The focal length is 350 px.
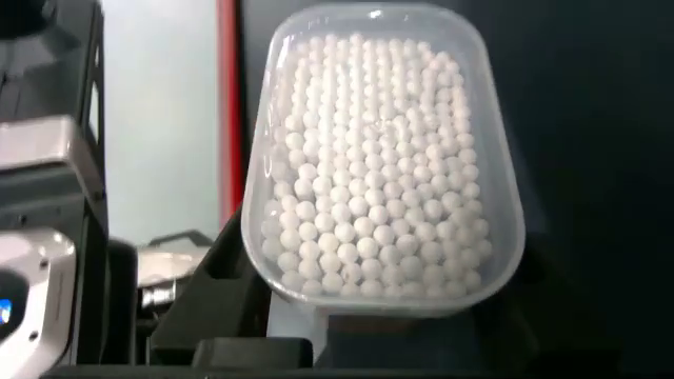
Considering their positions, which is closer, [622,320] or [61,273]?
[622,320]

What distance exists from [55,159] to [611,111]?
429mm

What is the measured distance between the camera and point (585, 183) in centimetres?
16.0

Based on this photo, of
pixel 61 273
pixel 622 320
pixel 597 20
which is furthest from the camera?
pixel 61 273

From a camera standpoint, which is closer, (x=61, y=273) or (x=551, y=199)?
(x=551, y=199)

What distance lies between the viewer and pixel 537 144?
17.0 centimetres

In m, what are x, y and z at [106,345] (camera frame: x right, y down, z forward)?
(-0.228, 0.153, 0.344)

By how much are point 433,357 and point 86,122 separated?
401mm

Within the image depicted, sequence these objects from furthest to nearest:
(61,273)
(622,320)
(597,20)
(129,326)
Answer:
(129,326) > (61,273) > (597,20) > (622,320)

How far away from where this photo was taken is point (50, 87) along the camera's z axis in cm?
37.5

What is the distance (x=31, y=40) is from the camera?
0.41 meters

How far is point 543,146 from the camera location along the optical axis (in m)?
0.17

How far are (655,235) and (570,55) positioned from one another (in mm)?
100

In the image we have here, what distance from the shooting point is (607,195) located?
15.7 centimetres

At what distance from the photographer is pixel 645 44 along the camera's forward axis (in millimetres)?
184

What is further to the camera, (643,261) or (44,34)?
(44,34)

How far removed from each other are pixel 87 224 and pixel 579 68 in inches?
16.11

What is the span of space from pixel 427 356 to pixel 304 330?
5.3cm

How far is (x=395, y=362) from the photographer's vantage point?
14.6 centimetres

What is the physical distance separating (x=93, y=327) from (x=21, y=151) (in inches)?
7.10

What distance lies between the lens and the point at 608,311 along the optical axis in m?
0.14

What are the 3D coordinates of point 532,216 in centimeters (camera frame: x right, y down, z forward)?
(8.8, 1.1, 15.8)

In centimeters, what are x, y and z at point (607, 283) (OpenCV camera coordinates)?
(11.0, 3.8, 14.3)
